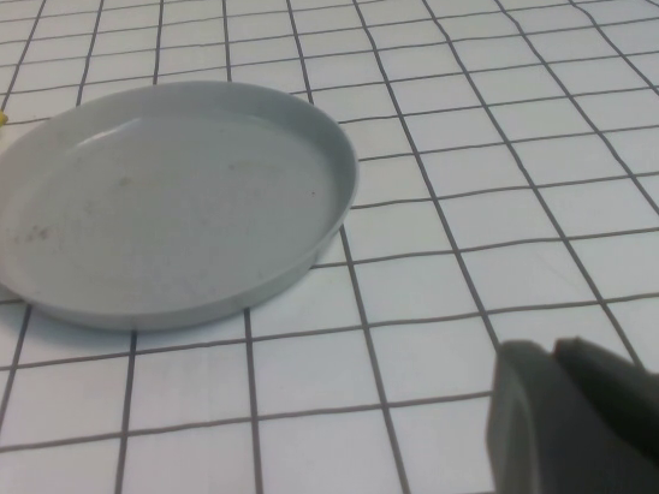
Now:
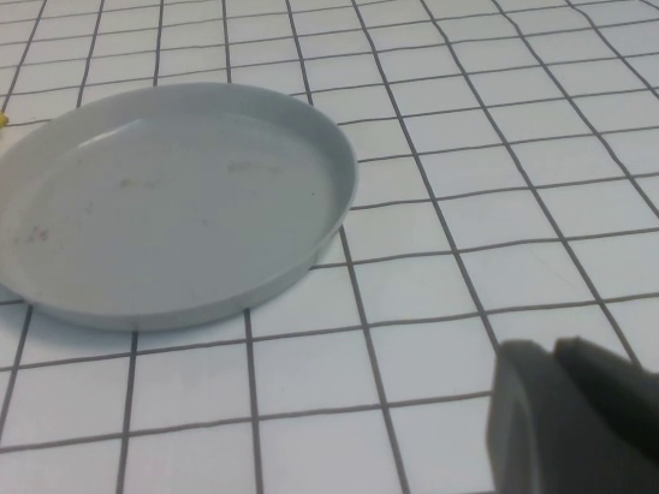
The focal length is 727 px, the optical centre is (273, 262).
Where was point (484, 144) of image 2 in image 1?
[485, 143]
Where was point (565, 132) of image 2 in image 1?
[567, 131]
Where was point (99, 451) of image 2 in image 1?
[97, 450]
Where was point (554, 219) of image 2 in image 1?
[556, 218]
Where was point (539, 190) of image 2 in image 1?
[540, 189]
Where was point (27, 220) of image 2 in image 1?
[26, 219]
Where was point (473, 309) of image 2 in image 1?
[473, 309]
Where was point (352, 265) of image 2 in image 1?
[353, 264]
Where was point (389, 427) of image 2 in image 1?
[389, 427]
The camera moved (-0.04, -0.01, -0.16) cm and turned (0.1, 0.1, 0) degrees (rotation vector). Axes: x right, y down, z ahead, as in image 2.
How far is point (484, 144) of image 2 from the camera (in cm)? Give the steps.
Same point in image 1: (485, 143)
Lens distortion: small
Corrected for the turn = (485, 143) rotated by (-0.1, -0.1, 0) degrees = (484, 144)
Shift in x = 484 - 484 = 0 px, too small to triangulate
Depth by eye ≈ 39.6 cm
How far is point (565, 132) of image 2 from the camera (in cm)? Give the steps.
Same point in image 1: (567, 131)
Lens distortion: small
Corrected for the turn = (567, 131) rotated by (-0.1, -0.1, 0) degrees = (565, 132)
Shift in x = 565 - 565 = 0 px, too small to triangulate
Depth by eye ≈ 39.8 cm
